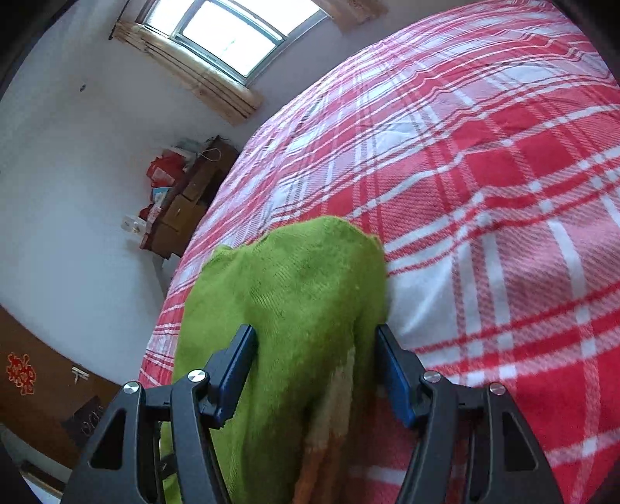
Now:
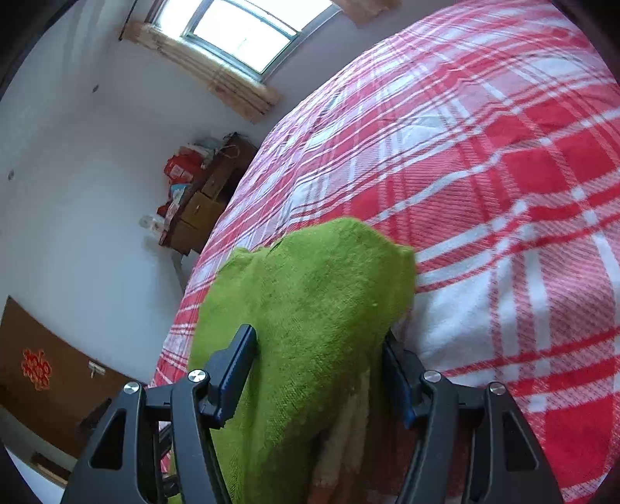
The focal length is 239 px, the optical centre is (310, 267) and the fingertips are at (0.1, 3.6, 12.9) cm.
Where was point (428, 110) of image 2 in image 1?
[402, 116]
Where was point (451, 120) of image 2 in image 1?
[422, 126]
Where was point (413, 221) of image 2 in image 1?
[383, 216]
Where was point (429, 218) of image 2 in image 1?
[398, 213]
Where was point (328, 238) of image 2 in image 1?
[314, 233]
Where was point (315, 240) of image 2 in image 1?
[301, 235]
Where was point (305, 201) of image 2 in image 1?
[285, 202]
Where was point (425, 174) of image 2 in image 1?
[395, 174]
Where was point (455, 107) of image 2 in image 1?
[427, 113]
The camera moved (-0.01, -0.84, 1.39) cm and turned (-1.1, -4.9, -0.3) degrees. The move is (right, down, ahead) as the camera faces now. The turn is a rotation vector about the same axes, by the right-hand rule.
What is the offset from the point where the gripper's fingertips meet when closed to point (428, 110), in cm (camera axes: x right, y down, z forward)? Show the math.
Same point in image 1: (402, 116)
Lens distortion: too large to triangulate
Estimated depth ≈ 16.0 cm
Right of the camera ≈ 10.5 cm
Down from the camera ≈ -14.1 cm
From the fingertips = (right, down, depth) − fingertips = (10.5, -14.1, 16.0) − (0.1, 3.6, 12.9) = (10.4, -17.7, 3.1) cm
Would closing now pinch that exact spot? no
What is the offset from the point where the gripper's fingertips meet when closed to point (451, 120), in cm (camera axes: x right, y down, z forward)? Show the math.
Same point in image 1: (422, 126)
Lens distortion: too large to triangulate
Estimated depth ≈ 13.2 cm
Right of the camera ≈ 10.7 cm
Down from the camera ≈ -11.1 cm
From the fingertips = (right, down, depth) − fingertips = (10.7, -11.1, 13.2) − (0.1, 3.6, 12.9) = (10.6, -14.7, 0.3) cm
Would closing now pinch that exact spot? no
